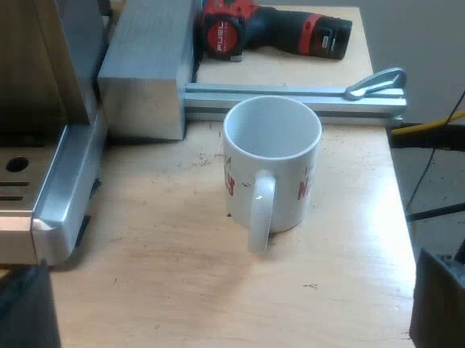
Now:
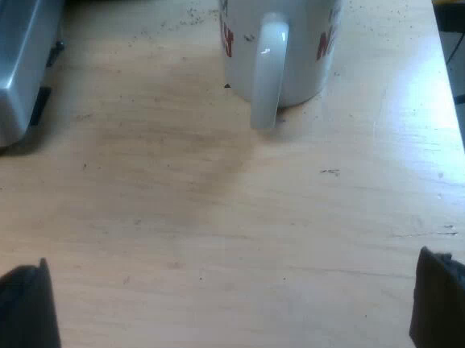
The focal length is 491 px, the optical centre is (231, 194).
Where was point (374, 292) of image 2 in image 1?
out of view
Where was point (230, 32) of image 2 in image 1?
[232, 179]
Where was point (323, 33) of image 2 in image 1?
[301, 182]
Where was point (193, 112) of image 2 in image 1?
[202, 236]
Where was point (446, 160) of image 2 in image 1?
[401, 278]
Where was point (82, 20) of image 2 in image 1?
[115, 161]
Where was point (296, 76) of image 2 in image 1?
[283, 210]
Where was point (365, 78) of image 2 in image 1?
[337, 210]
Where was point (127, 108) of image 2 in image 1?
[150, 232]
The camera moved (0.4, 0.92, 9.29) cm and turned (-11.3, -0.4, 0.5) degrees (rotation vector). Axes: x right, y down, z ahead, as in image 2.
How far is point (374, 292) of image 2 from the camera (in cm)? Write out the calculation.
Same point in image 1: out of view, so can't triangulate
Estimated depth ≈ 28.7 cm
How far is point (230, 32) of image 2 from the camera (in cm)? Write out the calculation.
Same point in image 1: (232, 179)
Lens distortion: small
Without the rotation = (232, 179) rotated by (11.3, 0.4, -0.5) degrees = (235, 80)
Parallax in y = 80 − 32 = 48 px
Pixels from centre = 80 − 194 = -114 px
Depth = (focal length × move down − pixels from centre × move ahead) ÷ parallax = (491 × 0.92 − (-114) × 9.29) ÷ 48 = (451.72 − (-1059.06)) ÷ 48 = 1510.78 ÷ 48 = 31.5 cm
